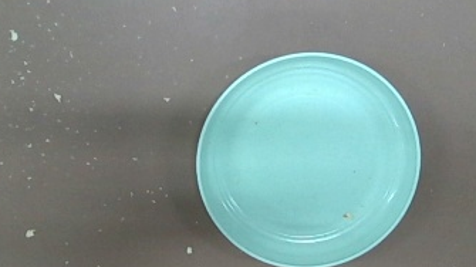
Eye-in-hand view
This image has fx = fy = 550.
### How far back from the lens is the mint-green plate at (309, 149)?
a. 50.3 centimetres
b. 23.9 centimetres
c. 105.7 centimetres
a.

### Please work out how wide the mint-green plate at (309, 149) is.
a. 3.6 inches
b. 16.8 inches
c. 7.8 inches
c.

